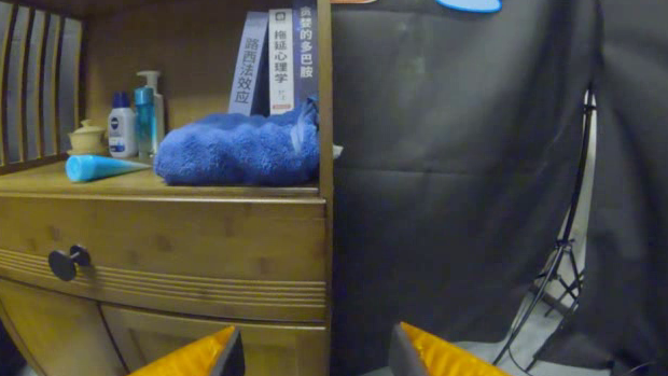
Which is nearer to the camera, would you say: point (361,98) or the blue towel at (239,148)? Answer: the blue towel at (239,148)
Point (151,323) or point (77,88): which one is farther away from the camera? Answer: point (77,88)
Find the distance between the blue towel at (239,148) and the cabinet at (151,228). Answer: 126 millimetres
